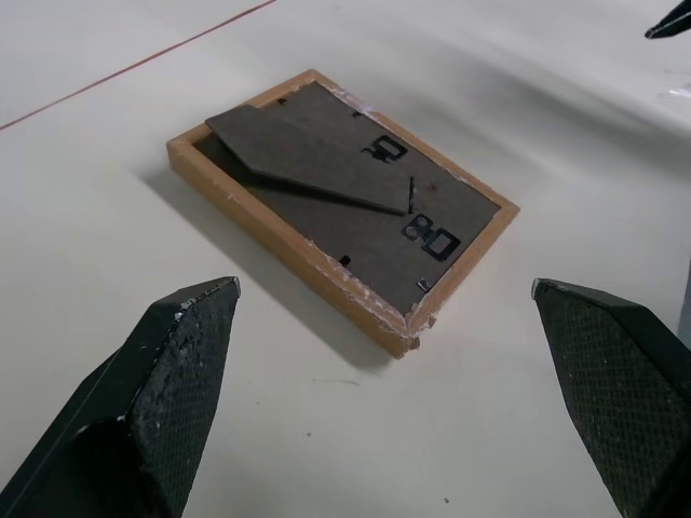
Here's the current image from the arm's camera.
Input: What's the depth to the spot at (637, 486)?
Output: Estimated at 2.6 inches.
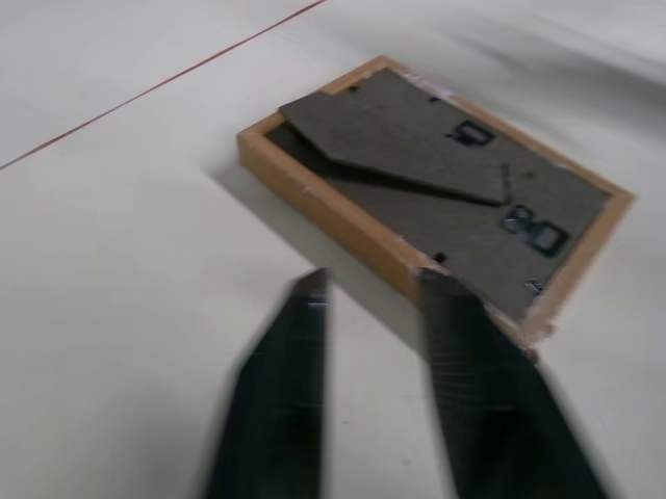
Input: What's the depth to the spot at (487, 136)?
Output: Estimated at 8.5 inches.
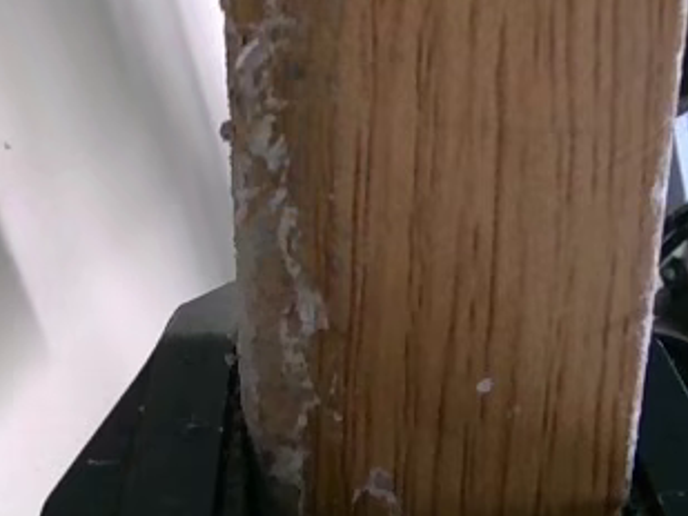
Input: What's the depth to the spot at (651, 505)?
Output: Estimated at 2.5 inches.
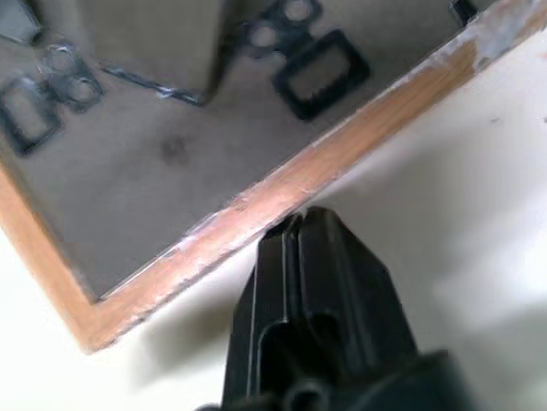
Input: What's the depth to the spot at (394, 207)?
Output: Estimated at 4.1 inches.
